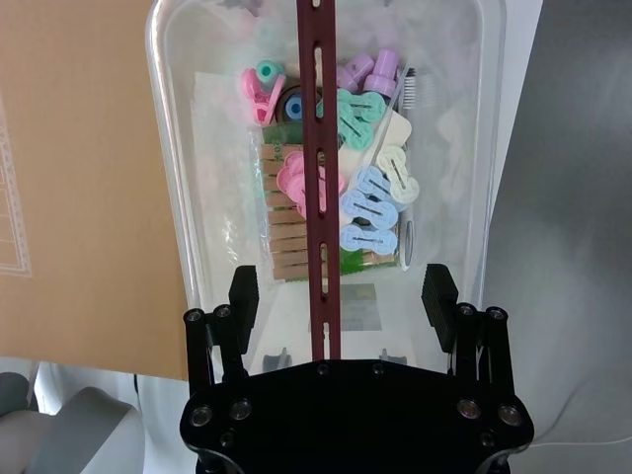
### Need to know how much deeper the point at 539,166 is than the point at 97,95. Give it in inches.
20.1

### What's the distance to the point at 535,282 from the camera position in inches?
40.0

### Give me the range from the camera to the point at 565,21. Give it in inches.
32.3

### Camera-to-point at 122,215 range in inches?
18.1

### Find the real distance, not the image one, between the point at 535,282 and the point at 97,95. Give it in inches.
41.4

